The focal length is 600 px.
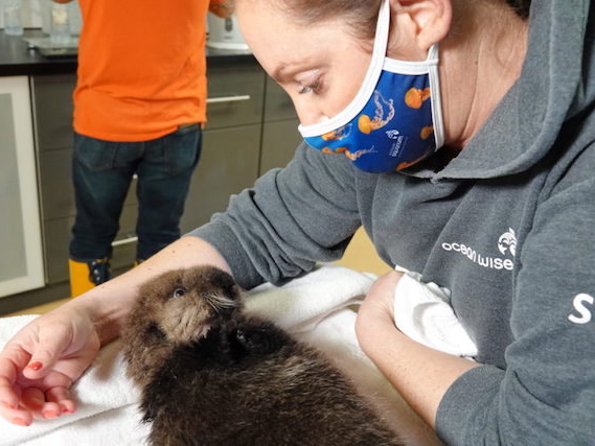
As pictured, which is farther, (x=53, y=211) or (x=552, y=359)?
(x=53, y=211)

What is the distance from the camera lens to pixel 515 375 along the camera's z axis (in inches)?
30.0

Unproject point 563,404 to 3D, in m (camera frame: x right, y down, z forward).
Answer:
(0.31, 0.21, 0.70)

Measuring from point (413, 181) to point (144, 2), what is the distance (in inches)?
50.2

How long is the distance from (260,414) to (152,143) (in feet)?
4.82

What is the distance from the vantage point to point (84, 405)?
3.02 feet

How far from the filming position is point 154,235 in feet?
8.04

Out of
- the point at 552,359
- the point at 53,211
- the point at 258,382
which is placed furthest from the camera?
the point at 53,211

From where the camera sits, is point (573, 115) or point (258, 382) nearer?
point (573, 115)

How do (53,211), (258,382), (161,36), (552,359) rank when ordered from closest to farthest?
1. (552,359)
2. (258,382)
3. (161,36)
4. (53,211)

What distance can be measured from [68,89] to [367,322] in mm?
1626

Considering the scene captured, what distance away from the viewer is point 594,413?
0.67 m

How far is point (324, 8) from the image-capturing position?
0.78m

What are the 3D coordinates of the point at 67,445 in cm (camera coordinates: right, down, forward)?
(-34, 33, 89)

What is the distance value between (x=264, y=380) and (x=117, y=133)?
4.50ft

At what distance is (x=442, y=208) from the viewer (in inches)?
40.1

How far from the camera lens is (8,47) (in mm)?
2308

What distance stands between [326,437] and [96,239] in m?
1.71

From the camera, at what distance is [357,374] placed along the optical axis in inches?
43.3

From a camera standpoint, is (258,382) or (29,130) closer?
(258,382)

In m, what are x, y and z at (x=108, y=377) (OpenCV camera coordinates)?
(-0.31, 0.25, 0.98)

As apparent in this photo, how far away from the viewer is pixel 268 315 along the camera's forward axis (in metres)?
1.15

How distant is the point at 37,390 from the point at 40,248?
1698mm
